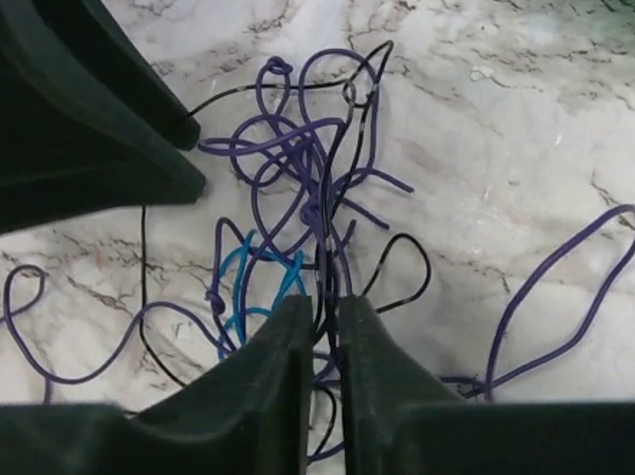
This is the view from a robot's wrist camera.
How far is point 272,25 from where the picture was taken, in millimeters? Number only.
215
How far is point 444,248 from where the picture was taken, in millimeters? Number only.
178
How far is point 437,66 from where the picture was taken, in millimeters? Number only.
187
